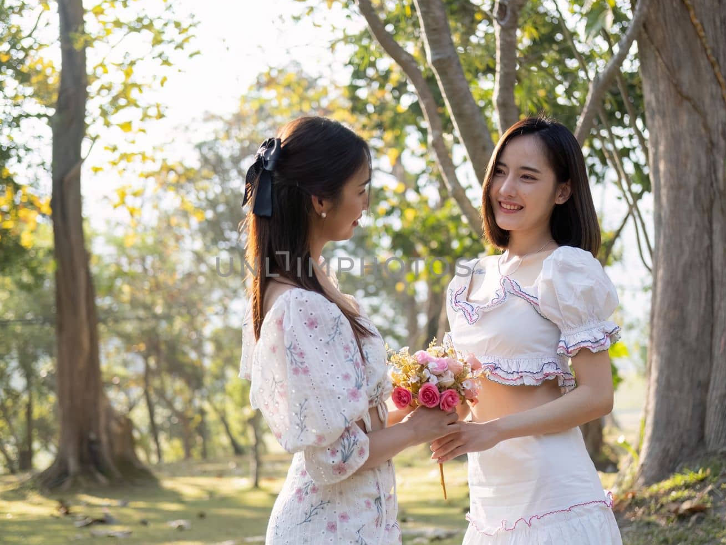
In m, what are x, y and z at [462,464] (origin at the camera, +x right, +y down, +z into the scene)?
(0.90, 1.74, 7.71)

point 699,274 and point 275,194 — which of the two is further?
point 699,274

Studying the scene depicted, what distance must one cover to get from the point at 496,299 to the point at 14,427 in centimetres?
1365

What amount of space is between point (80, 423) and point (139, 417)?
1214cm

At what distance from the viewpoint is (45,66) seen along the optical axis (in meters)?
6.46

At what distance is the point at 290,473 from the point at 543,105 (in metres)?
4.19

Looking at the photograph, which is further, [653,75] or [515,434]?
[653,75]

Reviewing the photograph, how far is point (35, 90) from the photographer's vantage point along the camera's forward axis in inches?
247

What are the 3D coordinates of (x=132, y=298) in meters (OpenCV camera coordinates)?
(-4.01, 0.45, 14.63)

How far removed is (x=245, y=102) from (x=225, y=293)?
4492 mm

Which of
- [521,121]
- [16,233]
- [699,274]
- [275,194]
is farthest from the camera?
[16,233]

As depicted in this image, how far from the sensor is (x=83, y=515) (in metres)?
5.46

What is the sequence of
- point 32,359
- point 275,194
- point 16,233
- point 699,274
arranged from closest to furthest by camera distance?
1. point 275,194
2. point 699,274
3. point 16,233
4. point 32,359

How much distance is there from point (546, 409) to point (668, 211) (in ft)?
7.90

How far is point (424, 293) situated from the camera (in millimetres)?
15271

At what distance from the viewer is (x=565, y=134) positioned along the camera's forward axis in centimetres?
210

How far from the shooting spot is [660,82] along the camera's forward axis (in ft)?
13.0

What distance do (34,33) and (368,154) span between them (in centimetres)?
512

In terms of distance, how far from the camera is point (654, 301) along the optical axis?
4.03 m

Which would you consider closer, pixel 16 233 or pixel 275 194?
pixel 275 194

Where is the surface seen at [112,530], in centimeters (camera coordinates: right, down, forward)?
(-141, 146, 476)

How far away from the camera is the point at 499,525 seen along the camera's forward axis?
6.55 feet

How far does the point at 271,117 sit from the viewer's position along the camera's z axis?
1376 cm
